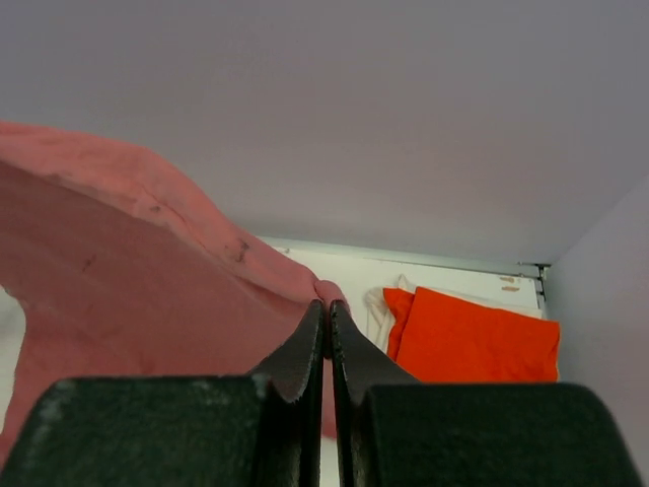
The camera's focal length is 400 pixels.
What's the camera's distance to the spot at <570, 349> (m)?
0.650 m
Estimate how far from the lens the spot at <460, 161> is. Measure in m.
0.545 m
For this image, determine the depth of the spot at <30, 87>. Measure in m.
0.514 m
